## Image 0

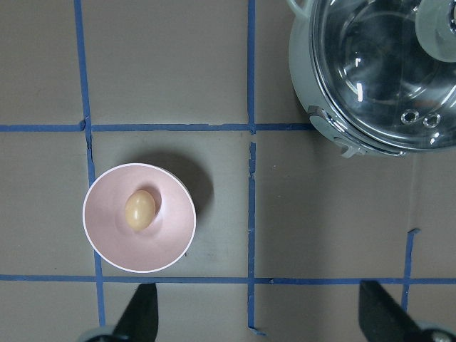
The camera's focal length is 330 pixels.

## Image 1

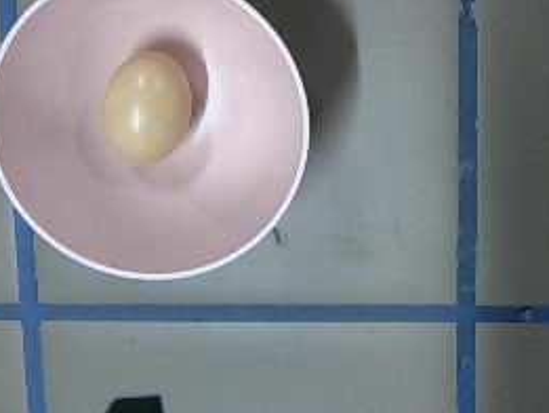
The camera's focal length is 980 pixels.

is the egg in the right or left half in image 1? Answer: left
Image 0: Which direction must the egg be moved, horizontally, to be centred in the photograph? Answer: right
